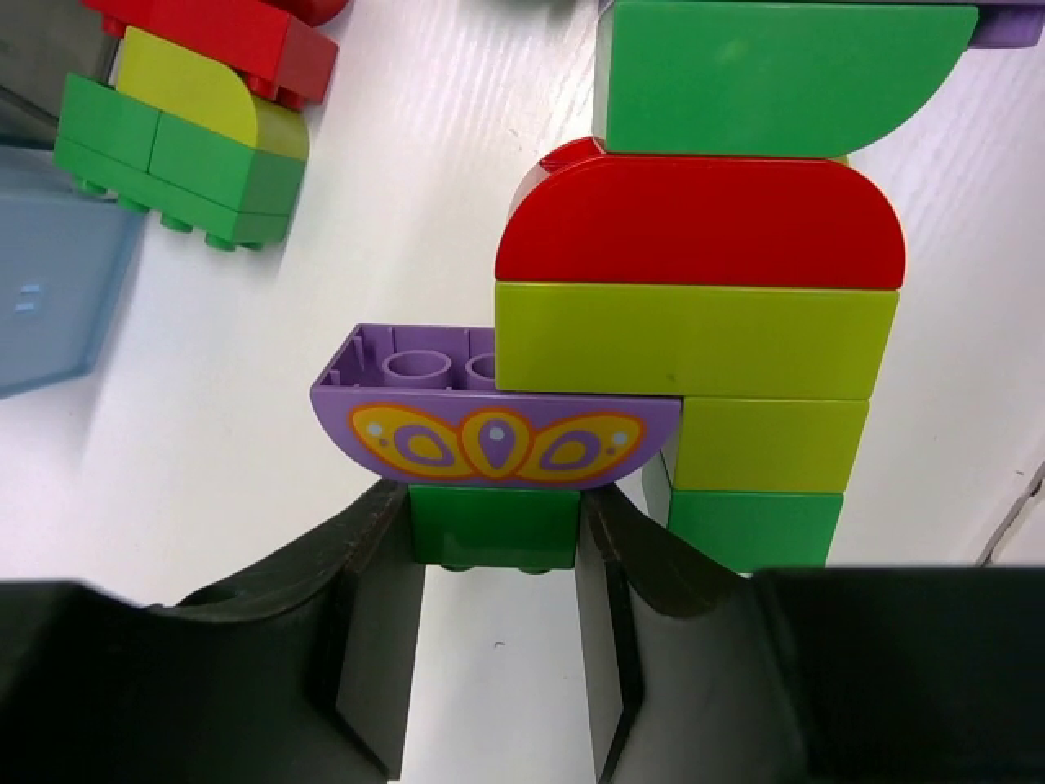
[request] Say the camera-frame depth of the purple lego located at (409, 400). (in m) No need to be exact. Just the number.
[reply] 0.11
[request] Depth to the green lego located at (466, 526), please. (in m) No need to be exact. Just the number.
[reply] 0.12
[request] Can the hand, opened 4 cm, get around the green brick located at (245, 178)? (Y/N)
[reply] Y.
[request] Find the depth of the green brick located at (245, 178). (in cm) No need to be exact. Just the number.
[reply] 19
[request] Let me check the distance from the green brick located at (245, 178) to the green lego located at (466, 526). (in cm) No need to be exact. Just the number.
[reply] 13
